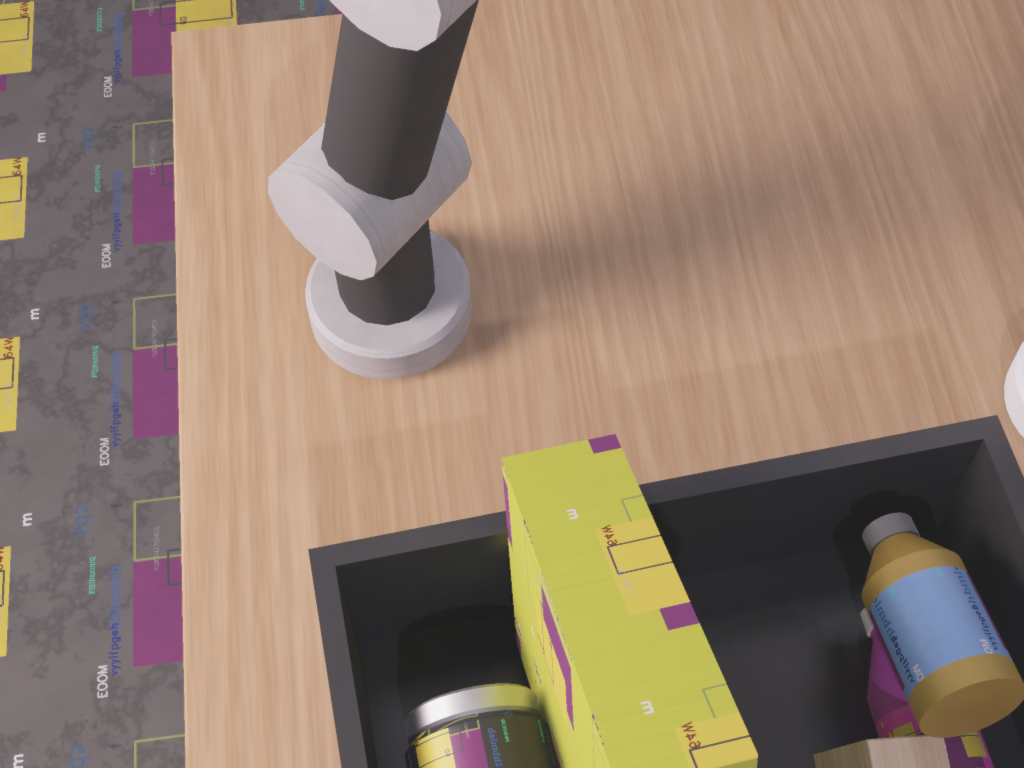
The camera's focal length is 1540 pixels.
Query: Work out how far the bottle @ x=936, y=632 is from the camera's viewpoint. Tell me briefly.
Result: About 80.8 cm.
Query: Give me the range from the camera to the jar @ x=480, y=730. Tell me briefly.
Result: Close to 80.2 cm.
Query: So how far away from us is pixel x=345, y=257 in this picture? Answer in a sentence.
Result: That's 93.1 cm.
Query: For this image, determine the depth of pixel x=911, y=456. Answer in a sentence.
Result: It's about 87.5 cm away.
Query: Estimate the distance between the camera and pixel x=377, y=682. Tell me briefly.
Result: Roughly 93.0 cm.
Query: Is pixel x=259, y=171 or pixel x=887, y=479 the nearer one? Answer in a sentence.
Result: Pixel x=887, y=479 is closer to the camera.
